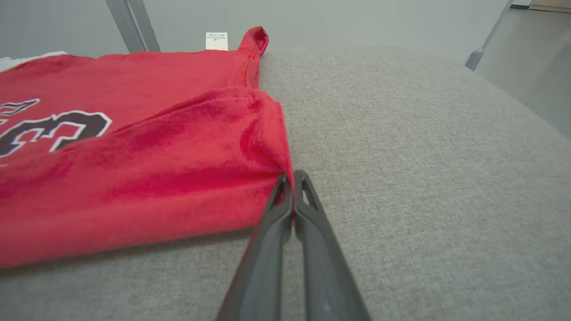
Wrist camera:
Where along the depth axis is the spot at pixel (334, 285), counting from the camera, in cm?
5.4 centimeters, roughly.
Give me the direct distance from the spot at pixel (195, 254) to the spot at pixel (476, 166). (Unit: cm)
Roughly 18.9 centimeters in a straight line.
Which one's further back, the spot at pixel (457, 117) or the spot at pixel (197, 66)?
The spot at pixel (197, 66) is further.
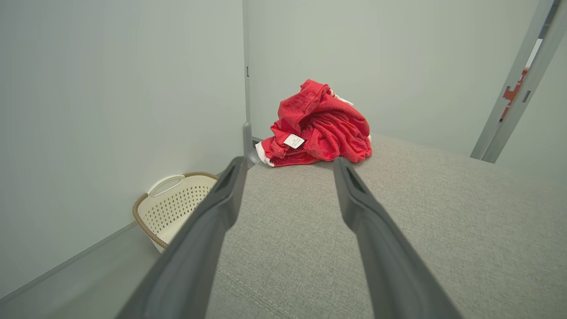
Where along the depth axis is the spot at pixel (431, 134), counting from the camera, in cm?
77.0 centimeters, roughly.
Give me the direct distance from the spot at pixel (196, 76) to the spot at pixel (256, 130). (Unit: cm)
Roughly 54.9 centimeters in a straight line.
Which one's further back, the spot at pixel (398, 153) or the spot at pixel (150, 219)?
The spot at pixel (150, 219) is further.
